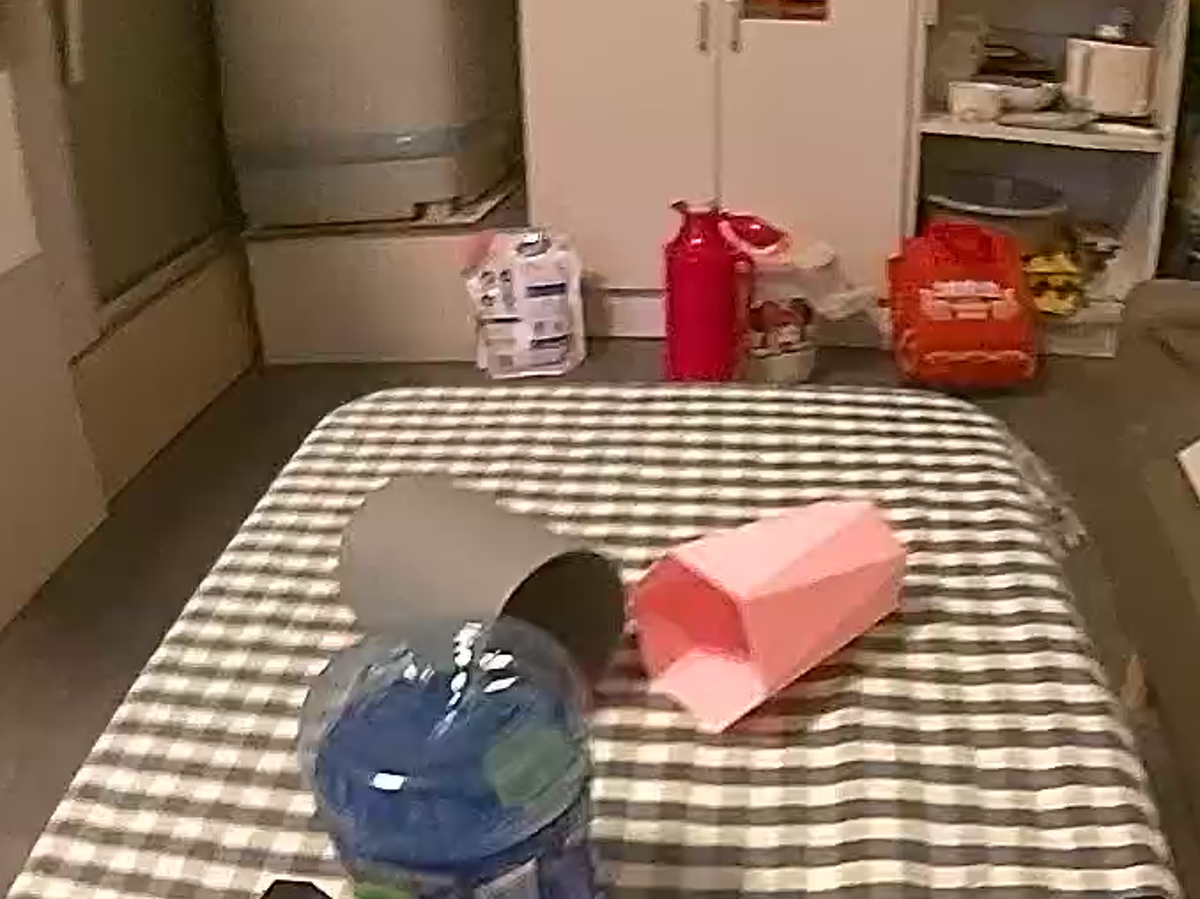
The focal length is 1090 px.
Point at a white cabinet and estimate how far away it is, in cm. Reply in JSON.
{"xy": [724, 71], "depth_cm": 177.0}
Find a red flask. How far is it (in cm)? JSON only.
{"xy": [701, 292], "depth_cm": 164.1}
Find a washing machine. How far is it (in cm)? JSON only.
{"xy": [353, 18], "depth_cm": 164.1}
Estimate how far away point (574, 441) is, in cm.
59.1
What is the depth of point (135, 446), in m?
1.653
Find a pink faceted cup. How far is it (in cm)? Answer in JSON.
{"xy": [772, 607], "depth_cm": 37.6}
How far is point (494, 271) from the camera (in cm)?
186.0
